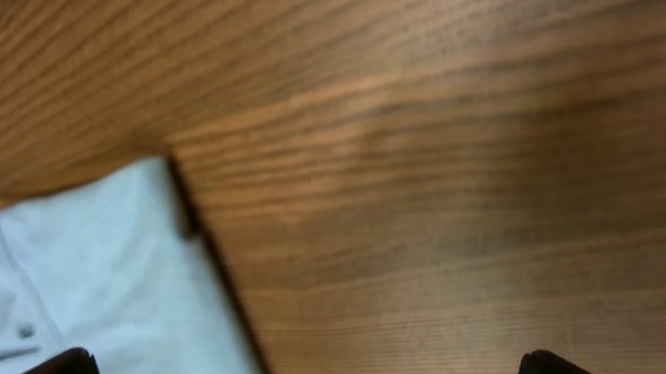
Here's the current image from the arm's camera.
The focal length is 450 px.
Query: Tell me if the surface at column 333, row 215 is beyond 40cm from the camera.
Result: No.
